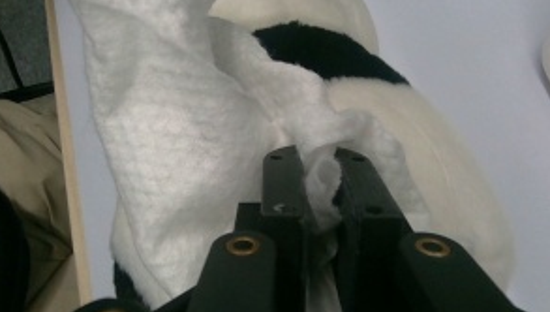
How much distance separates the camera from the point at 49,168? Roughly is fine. I'd estimate 0.36 metres.
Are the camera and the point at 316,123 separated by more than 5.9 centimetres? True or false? True.
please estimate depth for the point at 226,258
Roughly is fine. 0.07 metres from the camera.
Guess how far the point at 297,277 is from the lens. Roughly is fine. About 0.08 metres from the camera.
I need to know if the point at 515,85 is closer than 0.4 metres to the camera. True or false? True.
